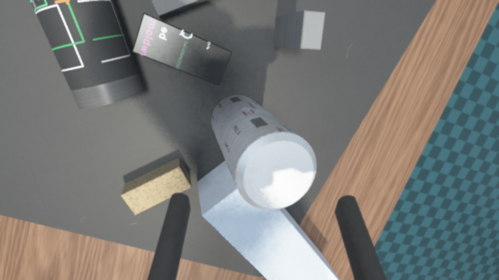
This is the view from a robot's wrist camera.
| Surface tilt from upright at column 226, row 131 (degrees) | 0 deg |
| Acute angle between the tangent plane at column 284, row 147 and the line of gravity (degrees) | 90 deg |
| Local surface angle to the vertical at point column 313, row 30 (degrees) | 90 deg |
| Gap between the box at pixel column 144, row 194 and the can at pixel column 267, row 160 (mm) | 44 millimeters |
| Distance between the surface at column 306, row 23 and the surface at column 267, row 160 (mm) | 115 millimeters |
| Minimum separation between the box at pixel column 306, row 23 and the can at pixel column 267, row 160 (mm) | 55 millimeters |
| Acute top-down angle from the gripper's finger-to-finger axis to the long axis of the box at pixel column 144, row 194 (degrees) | 24 deg |
